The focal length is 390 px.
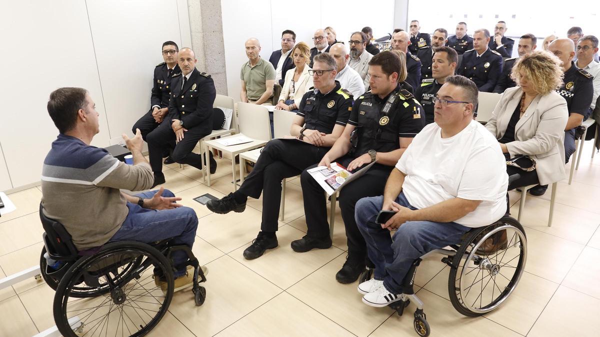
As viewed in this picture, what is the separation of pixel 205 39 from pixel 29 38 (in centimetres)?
187

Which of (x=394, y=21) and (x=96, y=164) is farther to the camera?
(x=394, y=21)

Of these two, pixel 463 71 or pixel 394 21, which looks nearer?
pixel 463 71

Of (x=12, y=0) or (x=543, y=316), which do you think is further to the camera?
(x=12, y=0)

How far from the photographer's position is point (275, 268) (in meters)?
2.62

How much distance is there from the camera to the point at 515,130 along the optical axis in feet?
9.09

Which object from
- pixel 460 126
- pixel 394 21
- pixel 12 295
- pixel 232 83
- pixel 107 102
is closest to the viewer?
pixel 460 126

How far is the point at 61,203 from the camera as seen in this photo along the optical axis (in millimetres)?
1688

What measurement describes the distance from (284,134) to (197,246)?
4.23 ft

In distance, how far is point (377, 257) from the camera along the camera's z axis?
2.17 m

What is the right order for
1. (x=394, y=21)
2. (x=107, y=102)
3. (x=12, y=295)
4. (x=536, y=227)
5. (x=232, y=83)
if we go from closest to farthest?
(x=12, y=295)
(x=536, y=227)
(x=107, y=102)
(x=232, y=83)
(x=394, y=21)

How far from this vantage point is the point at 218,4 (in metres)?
4.92

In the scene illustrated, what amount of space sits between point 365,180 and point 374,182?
0.19 ft

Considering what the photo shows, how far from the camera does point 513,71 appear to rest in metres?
2.80

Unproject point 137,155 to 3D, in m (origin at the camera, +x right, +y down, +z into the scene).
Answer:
(-0.86, -0.07, 2.05)

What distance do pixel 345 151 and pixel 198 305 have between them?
56.0 inches

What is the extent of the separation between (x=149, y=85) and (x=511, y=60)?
4.41m

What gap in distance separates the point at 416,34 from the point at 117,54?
5881 millimetres

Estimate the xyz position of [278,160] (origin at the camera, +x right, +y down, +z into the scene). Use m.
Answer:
(-0.16, -0.06, 2.90)

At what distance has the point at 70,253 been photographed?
1765mm

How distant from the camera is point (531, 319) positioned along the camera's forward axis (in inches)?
83.3

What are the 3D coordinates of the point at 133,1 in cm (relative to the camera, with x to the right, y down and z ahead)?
(-188, -189, 438)

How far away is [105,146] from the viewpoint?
4496 mm
